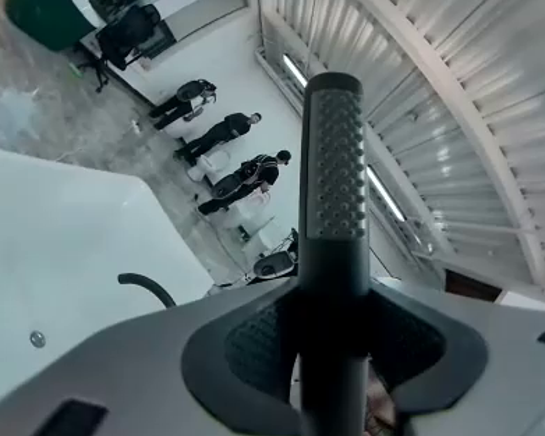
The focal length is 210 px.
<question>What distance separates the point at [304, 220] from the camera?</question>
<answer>around 8.6 cm</answer>
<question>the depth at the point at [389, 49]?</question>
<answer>around 143.7 cm</answer>
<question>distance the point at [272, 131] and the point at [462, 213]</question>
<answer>around 380.2 cm</answer>
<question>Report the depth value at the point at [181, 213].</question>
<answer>around 280.7 cm</answer>
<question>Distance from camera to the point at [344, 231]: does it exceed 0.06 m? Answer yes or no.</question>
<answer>yes</answer>
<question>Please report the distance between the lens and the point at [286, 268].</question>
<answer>around 240.6 cm</answer>
